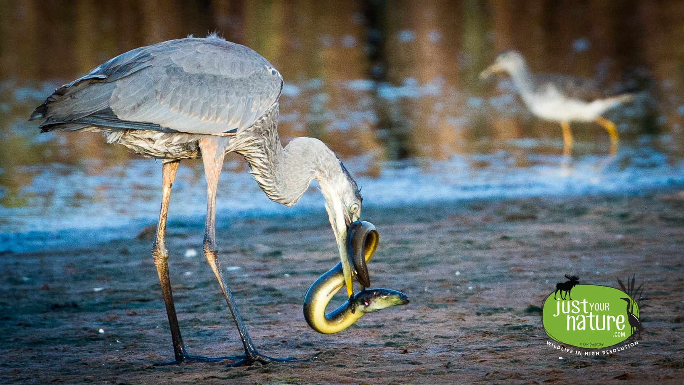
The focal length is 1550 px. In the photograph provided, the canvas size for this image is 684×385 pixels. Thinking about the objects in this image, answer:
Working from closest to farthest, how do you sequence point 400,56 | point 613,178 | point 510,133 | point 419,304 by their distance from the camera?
point 419,304 → point 613,178 → point 510,133 → point 400,56

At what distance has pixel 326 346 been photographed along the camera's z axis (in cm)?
1096

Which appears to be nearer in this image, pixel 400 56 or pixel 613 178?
pixel 613 178

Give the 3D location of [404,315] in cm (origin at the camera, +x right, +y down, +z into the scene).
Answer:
(49, 97, 1216)

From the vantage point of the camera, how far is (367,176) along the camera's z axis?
74.4ft

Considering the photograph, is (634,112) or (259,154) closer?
(259,154)

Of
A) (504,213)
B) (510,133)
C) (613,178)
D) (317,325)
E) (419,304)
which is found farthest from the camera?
(510,133)

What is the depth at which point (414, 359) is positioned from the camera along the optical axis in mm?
10141

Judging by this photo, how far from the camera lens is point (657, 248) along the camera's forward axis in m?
15.0

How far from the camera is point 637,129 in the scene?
2955 centimetres

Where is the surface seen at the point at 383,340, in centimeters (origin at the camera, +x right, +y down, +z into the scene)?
(30, 106, 1108)

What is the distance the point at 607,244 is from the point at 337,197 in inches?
204

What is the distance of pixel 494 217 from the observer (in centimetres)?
1817

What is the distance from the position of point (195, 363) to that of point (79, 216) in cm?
863

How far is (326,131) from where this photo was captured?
28.2m

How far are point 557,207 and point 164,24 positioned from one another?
37.9 metres

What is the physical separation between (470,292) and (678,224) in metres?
4.47

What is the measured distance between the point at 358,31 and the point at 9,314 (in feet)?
151

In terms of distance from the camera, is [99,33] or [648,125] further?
[99,33]

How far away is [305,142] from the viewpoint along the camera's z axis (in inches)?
467

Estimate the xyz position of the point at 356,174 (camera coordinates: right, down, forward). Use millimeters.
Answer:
(215, -267, 22844)

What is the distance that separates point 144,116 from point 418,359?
8.21 feet

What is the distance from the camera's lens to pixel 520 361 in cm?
979
